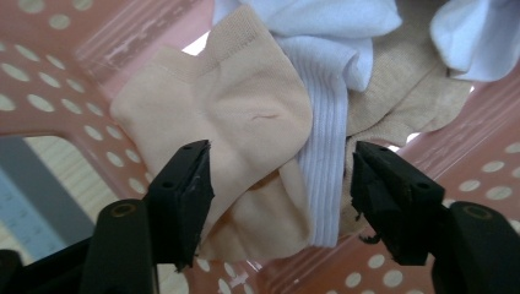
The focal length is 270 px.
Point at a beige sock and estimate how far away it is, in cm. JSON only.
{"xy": [225, 96], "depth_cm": 12.7}
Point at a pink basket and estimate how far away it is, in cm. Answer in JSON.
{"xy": [79, 43], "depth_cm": 14.7}
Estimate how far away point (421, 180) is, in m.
0.070
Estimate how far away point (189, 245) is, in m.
0.074
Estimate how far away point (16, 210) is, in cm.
7.2
